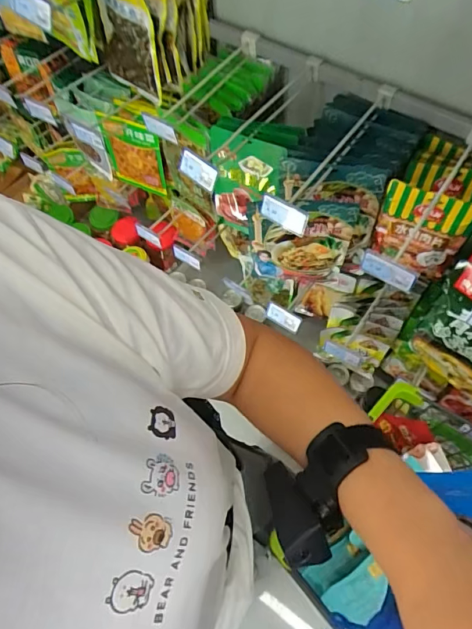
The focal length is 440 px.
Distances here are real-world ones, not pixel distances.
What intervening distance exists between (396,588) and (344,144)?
0.748 metres

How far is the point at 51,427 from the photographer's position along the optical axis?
0.664ft

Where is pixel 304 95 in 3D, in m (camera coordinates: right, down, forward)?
(0.149, -0.476, 0.964)

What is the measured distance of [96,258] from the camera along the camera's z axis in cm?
25.3

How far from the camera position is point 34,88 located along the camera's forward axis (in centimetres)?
125.3

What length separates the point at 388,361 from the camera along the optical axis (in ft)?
3.703

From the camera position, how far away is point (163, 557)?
238mm

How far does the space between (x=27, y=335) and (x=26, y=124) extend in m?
1.587

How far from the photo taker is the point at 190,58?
1030 millimetres

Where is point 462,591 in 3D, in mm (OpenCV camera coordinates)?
(104, 127, 204)

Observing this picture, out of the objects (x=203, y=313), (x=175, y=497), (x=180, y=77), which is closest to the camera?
(x=175, y=497)

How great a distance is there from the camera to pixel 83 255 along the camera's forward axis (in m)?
0.245

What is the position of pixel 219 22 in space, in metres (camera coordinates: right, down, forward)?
(-0.038, -0.674, 1.024)

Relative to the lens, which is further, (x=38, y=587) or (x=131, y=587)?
(x=131, y=587)

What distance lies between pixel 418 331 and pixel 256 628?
1044 millimetres

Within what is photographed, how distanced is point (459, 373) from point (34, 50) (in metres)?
1.325

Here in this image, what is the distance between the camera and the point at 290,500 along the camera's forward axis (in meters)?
0.309

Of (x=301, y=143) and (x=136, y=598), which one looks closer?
(x=136, y=598)

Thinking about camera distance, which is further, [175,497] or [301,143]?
[301,143]

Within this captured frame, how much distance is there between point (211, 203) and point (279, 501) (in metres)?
0.839

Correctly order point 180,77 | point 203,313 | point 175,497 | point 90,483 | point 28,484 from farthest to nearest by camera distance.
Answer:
point 180,77, point 203,313, point 175,497, point 90,483, point 28,484

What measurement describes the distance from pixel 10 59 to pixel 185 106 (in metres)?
0.622

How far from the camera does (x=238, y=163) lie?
2.920 ft
